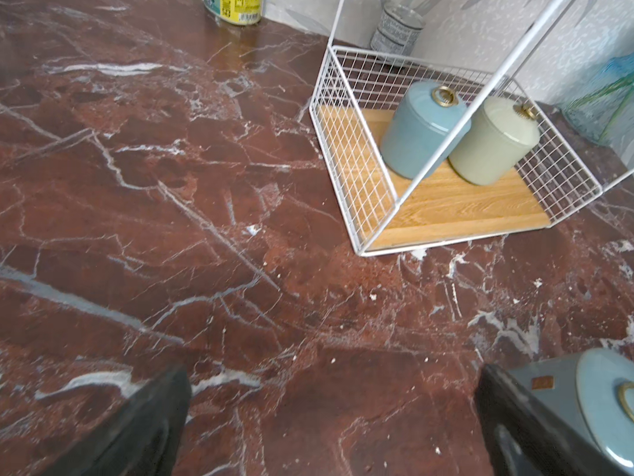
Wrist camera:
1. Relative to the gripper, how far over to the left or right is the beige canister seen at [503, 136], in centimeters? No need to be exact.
My estimate is 19 cm to the right.
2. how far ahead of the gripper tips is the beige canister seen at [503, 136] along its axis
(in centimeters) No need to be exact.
About 26 cm along the axis.
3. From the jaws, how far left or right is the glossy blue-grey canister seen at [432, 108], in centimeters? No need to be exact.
For the glossy blue-grey canister seen at [432, 108]: 10 cm to the right.
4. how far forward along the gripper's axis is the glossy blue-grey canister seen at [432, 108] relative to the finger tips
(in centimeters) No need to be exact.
Something like 24 cm.
